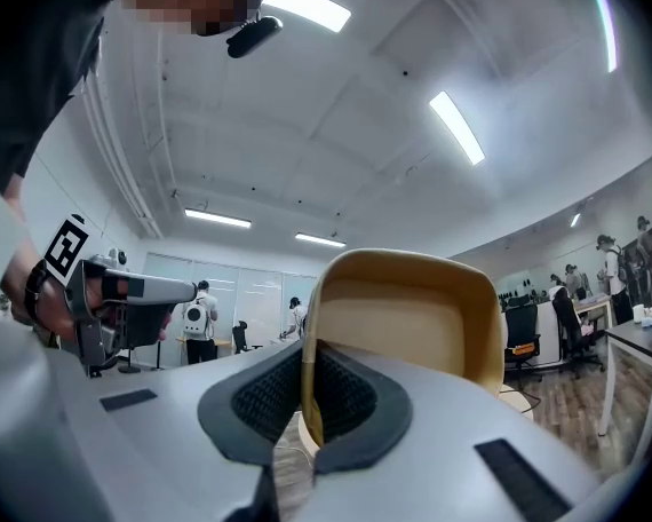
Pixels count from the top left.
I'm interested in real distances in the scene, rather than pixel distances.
What distance separates the spot at pixel x=246, y=239 from the spot at pixel x=391, y=108? Tell me briefly.
About 4.08 m, straight-line.
In this picture, how far from the camera is the spot at pixel x=444, y=231? Tell me briefly.
Approximately 3.19 m.
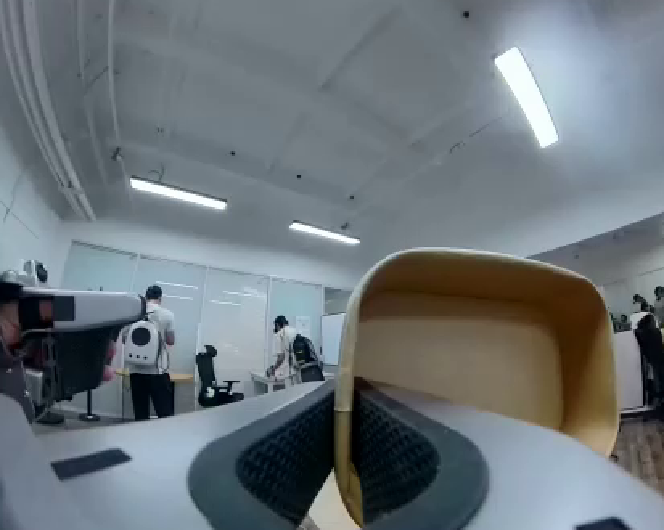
What distance separates the spot at pixel x=248, y=97 from the spot at pixel x=198, y=399? Tell me briefly.
About 3.96 m, straight-line.
In this picture, how far from the camera is the spot at pixel x=224, y=330? Tell me briefly.
Approximately 3.82 m.
